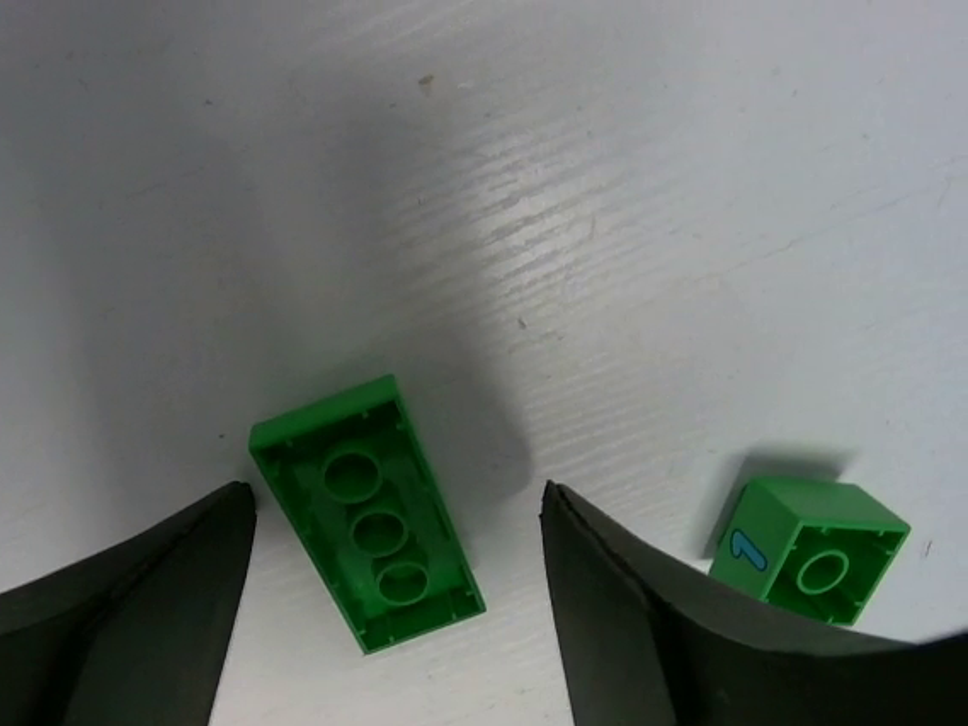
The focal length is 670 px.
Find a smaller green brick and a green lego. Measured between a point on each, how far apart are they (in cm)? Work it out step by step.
Smaller green brick: pixel (807, 544), depth: about 16.0 cm
Green lego: pixel (342, 463), depth: about 14.2 cm
Difference in the image plane: about 11.2 cm
Depth difference = 16.0 - 14.2 = 1.8 cm
Distance = sqrt(difference in the image plane^2 + depth difference^2) = sqrt(11.2^2 + 1.8^2) = 11.3 cm
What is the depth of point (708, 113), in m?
0.126
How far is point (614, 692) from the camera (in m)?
0.092
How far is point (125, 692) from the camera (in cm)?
8.5
